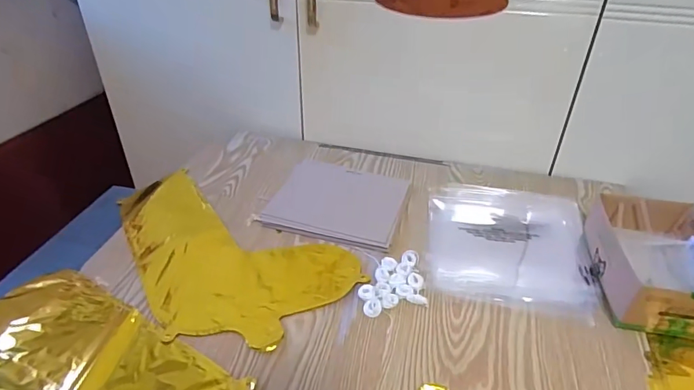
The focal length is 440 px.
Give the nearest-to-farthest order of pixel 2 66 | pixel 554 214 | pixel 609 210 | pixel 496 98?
pixel 609 210 → pixel 554 214 → pixel 496 98 → pixel 2 66

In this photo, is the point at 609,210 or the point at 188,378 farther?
the point at 609,210

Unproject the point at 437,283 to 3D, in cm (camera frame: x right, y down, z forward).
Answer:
(11.5, 11.3, 56.7)

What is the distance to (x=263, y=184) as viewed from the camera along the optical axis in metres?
0.75

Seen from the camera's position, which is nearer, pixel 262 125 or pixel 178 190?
pixel 178 190

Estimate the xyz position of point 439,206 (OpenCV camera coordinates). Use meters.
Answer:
(0.145, 0.018, 0.701)

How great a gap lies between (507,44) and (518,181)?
23.5 cm

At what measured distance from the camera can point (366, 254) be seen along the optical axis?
1.994ft

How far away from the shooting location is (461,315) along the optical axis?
53.1 cm

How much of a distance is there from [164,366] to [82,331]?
4.54 inches

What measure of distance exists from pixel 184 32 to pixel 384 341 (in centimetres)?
102.5

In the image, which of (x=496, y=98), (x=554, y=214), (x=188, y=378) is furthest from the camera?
(x=496, y=98)

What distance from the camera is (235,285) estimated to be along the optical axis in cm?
55.9

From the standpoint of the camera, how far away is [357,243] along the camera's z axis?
63.3cm

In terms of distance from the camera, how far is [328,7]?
73.4cm

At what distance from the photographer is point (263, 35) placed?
4.491 ft

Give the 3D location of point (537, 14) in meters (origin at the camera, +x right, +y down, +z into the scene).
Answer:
(0.298, -0.281, 0.694)

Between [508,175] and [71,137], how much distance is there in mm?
990

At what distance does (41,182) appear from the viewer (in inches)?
38.48

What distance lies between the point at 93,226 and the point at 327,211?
373 mm

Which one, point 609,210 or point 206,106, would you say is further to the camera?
point 206,106

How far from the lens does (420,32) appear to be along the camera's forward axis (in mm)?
745

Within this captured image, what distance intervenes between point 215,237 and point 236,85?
82.8 centimetres
